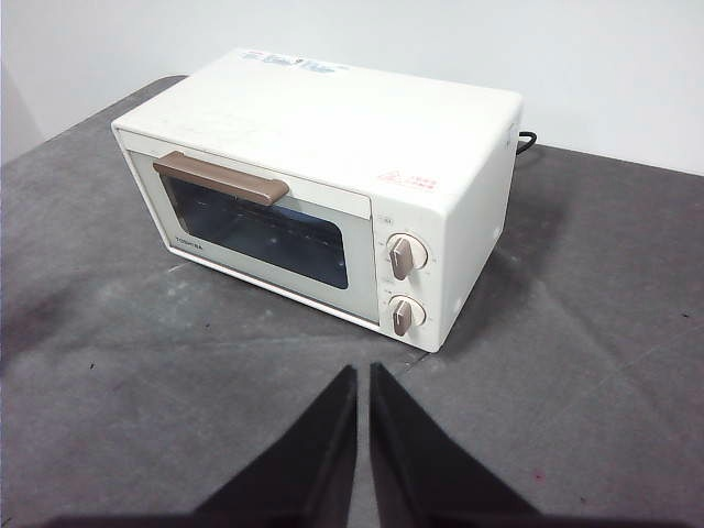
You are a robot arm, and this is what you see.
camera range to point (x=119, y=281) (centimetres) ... 62.4
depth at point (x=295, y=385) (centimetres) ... 49.8
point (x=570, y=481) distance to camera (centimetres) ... 41.6
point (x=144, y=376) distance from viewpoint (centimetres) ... 51.7
